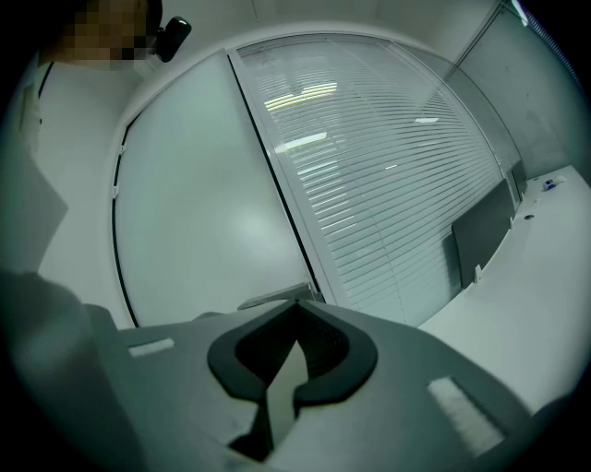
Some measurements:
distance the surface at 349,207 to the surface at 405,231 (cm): 18.8
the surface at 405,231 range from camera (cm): 34.8
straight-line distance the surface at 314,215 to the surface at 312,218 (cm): 1.0
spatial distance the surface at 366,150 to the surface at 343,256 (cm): 32.7
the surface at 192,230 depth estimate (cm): 38.6
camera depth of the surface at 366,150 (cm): 36.6
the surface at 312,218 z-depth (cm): 33.7
